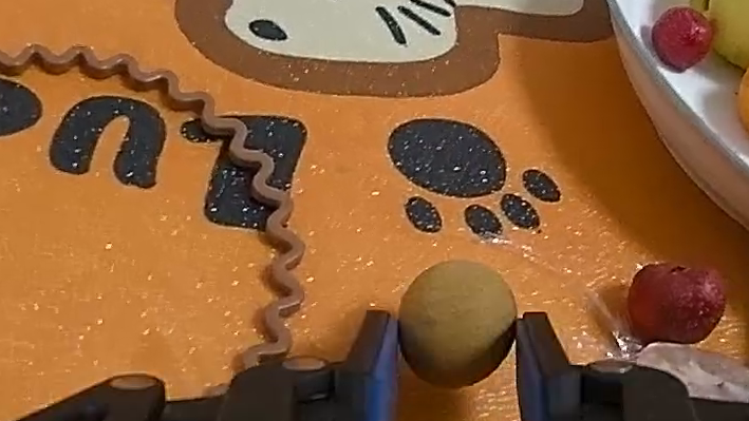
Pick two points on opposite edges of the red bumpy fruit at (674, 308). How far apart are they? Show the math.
Physical span ~ 2.1 cm
Edge pixels: (674, 343), (676, 264)
Apparent span = sqrt((676 - 674)**2 + (343 - 264)**2) = 79 px
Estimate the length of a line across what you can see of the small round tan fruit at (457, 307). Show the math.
Physical span ~ 2.6 cm
Edge pixels: (457, 260), (457, 388)
Apparent span = 388 - 260 = 128 px
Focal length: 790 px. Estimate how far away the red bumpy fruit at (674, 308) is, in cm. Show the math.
Distance = focal length * physical span / apparent span = 790 * 2.1 / 79 = 21.0 cm
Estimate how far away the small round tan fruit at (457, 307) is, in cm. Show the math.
Distance = focal length * physical span / apparent span = 790 * 2.6 / 128 = 16.0 cm
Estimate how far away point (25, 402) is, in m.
0.137
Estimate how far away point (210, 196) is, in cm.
19.3
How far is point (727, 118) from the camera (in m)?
0.298
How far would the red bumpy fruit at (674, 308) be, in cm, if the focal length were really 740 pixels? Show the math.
Distance = focal length * physical span / apparent span = 740 * 2.1 / 79 = 19.7 cm
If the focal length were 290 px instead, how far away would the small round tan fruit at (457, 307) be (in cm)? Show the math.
Distance = focal length * physical span / apparent span = 290 * 2.6 / 128 = 5.9 cm
